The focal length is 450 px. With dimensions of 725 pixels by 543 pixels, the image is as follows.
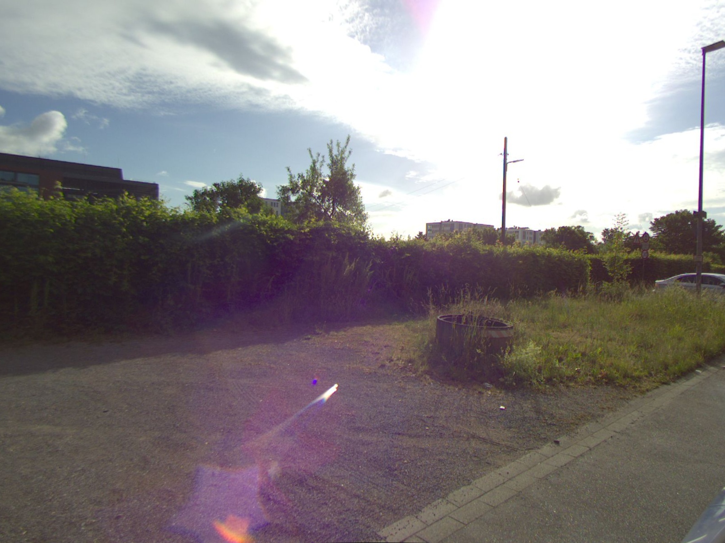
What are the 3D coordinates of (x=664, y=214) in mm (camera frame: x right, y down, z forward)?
(42923, -7733, 62420)

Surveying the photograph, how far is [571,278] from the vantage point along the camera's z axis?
19.3 meters

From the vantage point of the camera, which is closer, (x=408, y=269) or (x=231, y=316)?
(x=231, y=316)

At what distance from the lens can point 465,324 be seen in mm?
7453

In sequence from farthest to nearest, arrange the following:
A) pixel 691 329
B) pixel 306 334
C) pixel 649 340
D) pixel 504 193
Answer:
pixel 504 193
pixel 691 329
pixel 649 340
pixel 306 334

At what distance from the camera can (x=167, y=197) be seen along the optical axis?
31.0 ft

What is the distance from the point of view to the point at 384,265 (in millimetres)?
12127

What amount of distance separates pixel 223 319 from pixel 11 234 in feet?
11.3

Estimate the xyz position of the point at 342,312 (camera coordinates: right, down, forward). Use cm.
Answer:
(-44, 87, 987)

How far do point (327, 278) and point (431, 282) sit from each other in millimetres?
4098

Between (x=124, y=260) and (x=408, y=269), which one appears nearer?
(x=124, y=260)

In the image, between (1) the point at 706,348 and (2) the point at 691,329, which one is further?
(2) the point at 691,329

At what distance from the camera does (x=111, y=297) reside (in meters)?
8.52

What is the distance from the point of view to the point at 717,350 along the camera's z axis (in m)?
7.86

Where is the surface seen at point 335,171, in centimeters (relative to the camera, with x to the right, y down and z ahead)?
(-102, -361, 1685)

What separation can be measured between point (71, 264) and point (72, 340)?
148 cm

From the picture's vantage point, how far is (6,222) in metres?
7.11

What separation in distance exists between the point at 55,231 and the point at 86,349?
2369 mm

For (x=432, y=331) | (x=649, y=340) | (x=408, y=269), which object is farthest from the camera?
(x=408, y=269)

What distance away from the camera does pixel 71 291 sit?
7.60m

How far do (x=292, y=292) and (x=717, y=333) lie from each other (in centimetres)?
907

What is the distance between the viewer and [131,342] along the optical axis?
672 centimetres

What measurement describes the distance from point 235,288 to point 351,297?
99.0 inches
